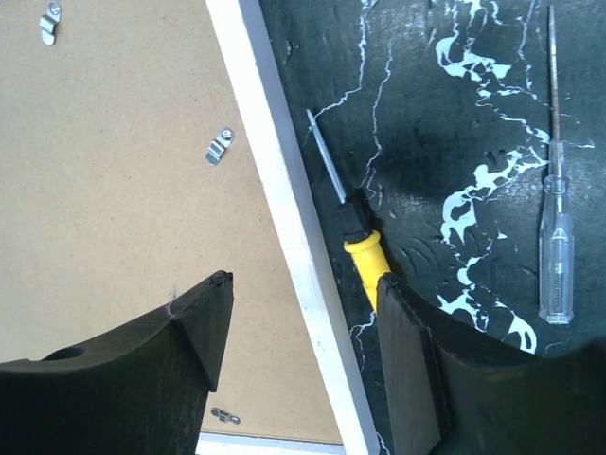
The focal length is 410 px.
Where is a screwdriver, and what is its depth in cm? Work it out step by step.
Location: (555, 312)
Edges: (556, 46), (556, 323)
Span in the image = 323 - 46 = 277 px
Real span ≈ 12.2 cm
Distance from the camera = focal length · real span / span in the image = 410 · 12.2 / 277 = 18.1 cm
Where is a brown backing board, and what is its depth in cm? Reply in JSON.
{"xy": [84, 217], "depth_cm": 26.0}
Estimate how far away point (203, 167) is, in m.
0.218
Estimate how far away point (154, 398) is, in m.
0.077
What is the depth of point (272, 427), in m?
0.290
